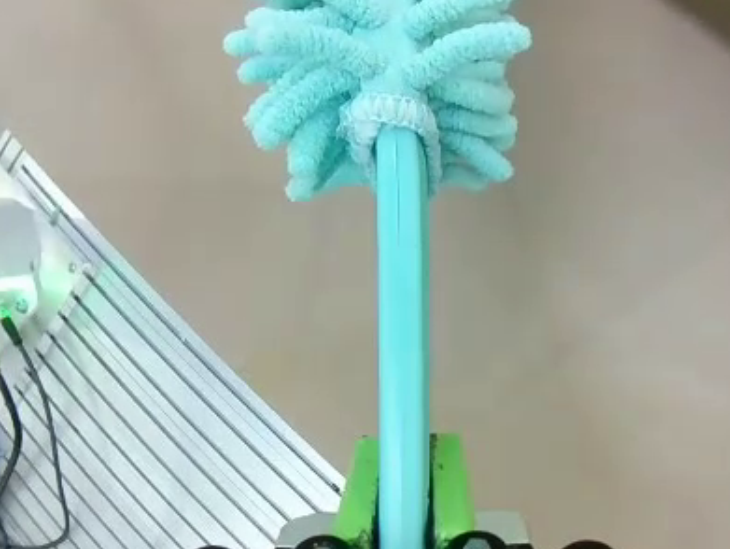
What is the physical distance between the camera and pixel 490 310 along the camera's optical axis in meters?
0.45

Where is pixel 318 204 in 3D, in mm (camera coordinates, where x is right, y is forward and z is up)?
(-34, 488, 51)

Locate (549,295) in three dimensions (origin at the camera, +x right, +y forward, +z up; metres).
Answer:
(0.123, 0.440, -0.014)

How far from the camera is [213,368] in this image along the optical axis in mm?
664

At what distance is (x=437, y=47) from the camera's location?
0.12 metres

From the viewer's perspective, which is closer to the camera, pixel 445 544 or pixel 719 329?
pixel 445 544

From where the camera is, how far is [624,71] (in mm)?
430

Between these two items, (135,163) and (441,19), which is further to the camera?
(135,163)

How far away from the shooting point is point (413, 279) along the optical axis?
0.12 m

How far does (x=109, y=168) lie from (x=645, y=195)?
1.387ft

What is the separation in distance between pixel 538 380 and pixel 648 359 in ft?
0.25

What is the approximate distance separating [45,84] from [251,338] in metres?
0.32

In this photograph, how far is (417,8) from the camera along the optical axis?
123 mm

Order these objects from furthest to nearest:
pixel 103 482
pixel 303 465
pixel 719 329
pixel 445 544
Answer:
1. pixel 103 482
2. pixel 303 465
3. pixel 719 329
4. pixel 445 544

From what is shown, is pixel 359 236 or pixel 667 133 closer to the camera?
pixel 667 133

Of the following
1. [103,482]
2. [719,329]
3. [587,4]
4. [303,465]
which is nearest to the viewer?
[719,329]

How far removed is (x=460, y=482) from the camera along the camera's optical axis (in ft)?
0.41

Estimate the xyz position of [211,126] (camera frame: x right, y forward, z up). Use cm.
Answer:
(-12.1, 51.6, 11.7)

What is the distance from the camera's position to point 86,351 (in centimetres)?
70.9

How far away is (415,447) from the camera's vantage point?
0.12m

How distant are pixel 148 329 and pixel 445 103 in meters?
0.61

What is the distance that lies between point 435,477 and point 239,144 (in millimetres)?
422

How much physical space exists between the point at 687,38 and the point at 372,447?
1.352 ft
